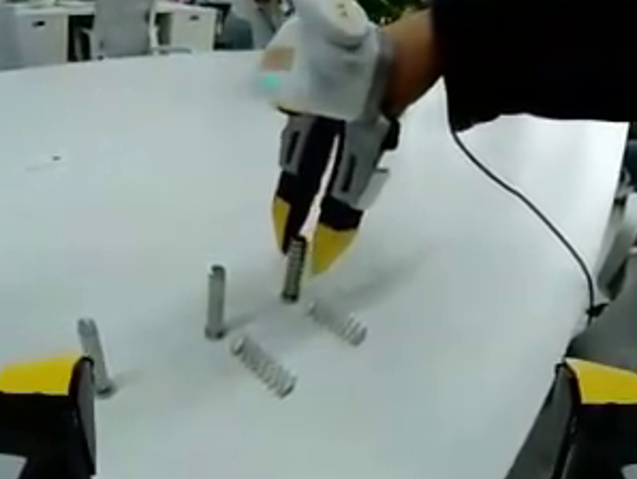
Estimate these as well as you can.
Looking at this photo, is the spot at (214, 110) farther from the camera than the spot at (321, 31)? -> Yes
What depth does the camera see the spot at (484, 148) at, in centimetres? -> 81.1 centimeters
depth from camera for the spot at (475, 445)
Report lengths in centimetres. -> 26.2 centimeters
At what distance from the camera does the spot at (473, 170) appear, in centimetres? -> 69.6 centimeters
